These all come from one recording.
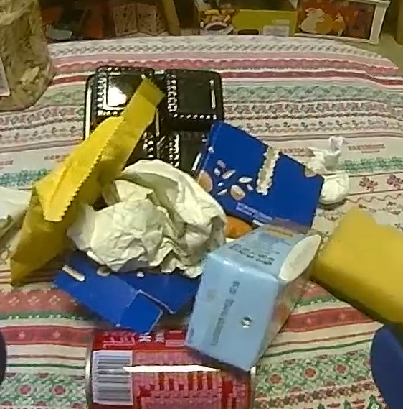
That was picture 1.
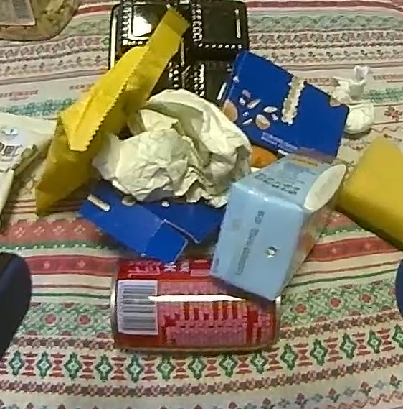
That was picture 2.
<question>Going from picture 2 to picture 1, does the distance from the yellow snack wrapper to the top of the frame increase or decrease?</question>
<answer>increase</answer>
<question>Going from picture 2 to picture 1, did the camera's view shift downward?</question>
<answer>no</answer>
